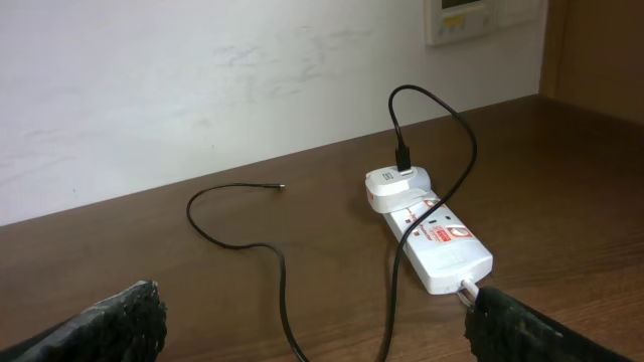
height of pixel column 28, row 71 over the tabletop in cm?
around 23.7 centimetres
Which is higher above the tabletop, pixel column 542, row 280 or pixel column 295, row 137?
pixel column 295, row 137
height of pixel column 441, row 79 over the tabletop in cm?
around 7.6 centimetres
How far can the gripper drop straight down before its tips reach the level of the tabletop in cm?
around 17.3 centimetres
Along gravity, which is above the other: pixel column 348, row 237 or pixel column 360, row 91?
pixel column 360, row 91
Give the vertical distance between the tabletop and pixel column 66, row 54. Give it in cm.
around 24.9 centimetres
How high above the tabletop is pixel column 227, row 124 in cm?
around 8.6 centimetres
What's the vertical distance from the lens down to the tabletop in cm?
around 24.8 centimetres
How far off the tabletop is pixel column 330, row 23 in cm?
around 21.0 centimetres
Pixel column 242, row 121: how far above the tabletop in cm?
around 8.4 centimetres
